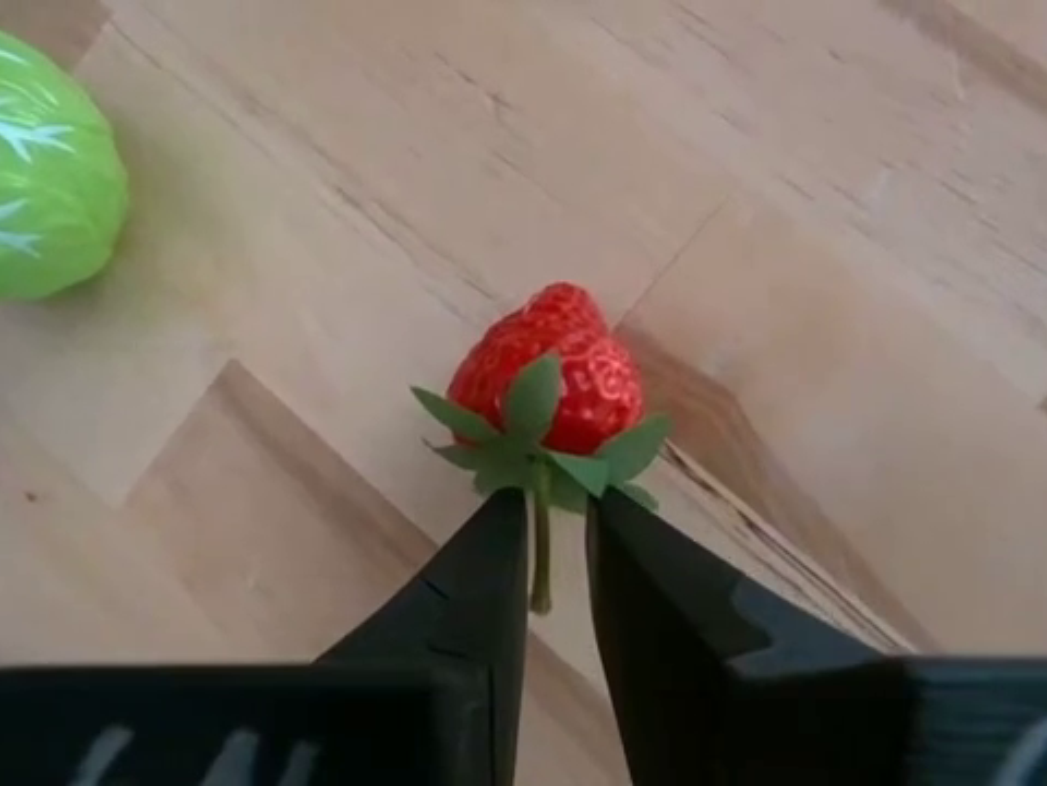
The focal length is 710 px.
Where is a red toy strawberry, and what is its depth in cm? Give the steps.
Location: (539, 411)
Endpoints: (480, 490), (641, 392)
Size in the image = sqrt((641 - 480)^2 + (490 - 392)^2) = 188 px
Physical size ≈ 3.0 cm
Depth = focal length * physical size / size in the image = 710 * 3.0 / 188 = 11.3 cm
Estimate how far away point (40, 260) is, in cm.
12.3
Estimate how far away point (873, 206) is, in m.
0.117
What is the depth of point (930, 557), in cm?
11.5
